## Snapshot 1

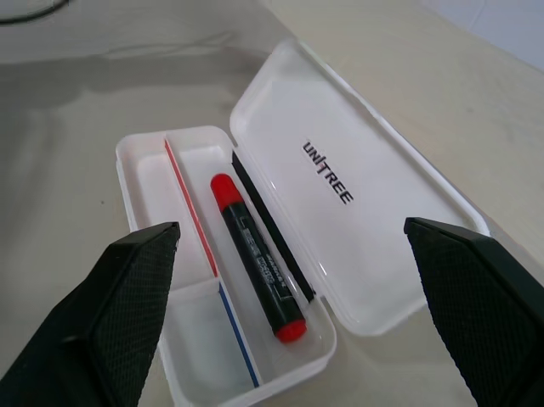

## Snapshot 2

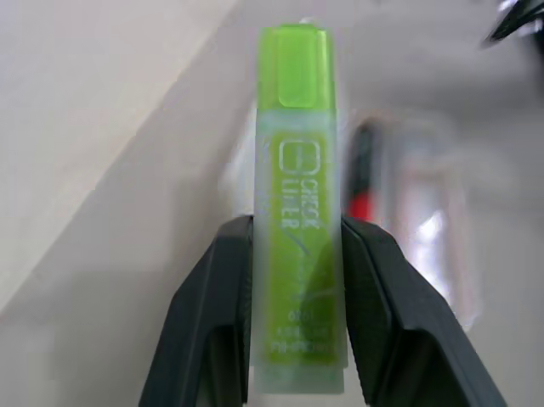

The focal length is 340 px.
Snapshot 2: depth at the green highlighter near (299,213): 0.084 m
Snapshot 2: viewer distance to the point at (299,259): 0.081 m
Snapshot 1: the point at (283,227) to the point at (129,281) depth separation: 0.155 m
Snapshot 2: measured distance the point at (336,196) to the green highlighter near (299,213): 0.011 m
